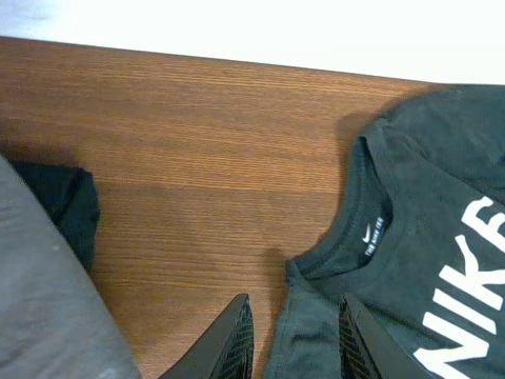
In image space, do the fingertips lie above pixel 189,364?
yes
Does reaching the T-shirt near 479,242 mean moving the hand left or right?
right
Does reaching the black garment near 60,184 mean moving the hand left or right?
left
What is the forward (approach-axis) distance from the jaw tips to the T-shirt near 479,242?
26.1 cm
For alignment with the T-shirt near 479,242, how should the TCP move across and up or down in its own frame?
right: 21.2 cm, down: 15.9 cm
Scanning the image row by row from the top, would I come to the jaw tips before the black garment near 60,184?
no
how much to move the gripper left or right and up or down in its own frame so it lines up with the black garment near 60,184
left: 20.7 cm, down: 5.3 cm
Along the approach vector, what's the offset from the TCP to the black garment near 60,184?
19.5 cm
